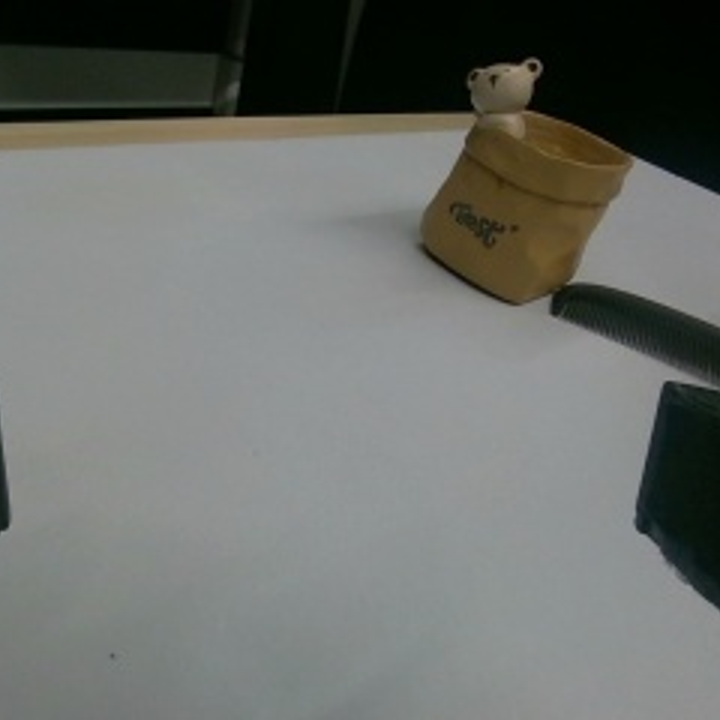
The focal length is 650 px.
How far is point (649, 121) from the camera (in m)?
1.275
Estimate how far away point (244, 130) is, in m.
0.544
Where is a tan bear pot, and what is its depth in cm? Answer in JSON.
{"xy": [514, 214], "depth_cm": 31.4}
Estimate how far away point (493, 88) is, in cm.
30.8
